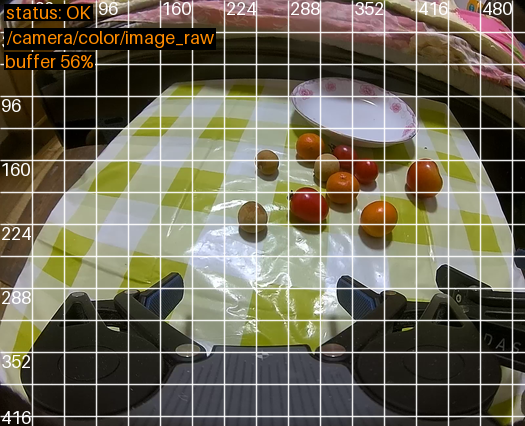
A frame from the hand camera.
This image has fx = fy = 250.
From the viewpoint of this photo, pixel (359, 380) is 4.7cm away.
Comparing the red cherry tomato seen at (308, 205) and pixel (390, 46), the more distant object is pixel (390, 46).
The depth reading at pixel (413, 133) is 25.6cm.
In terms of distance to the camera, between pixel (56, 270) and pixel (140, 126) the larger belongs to pixel (140, 126).
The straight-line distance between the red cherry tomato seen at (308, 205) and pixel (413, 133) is 18.6cm.
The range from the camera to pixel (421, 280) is 18.4cm.
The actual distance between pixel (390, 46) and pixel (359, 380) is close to 43.8cm.
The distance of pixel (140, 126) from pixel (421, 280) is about 41.7cm.
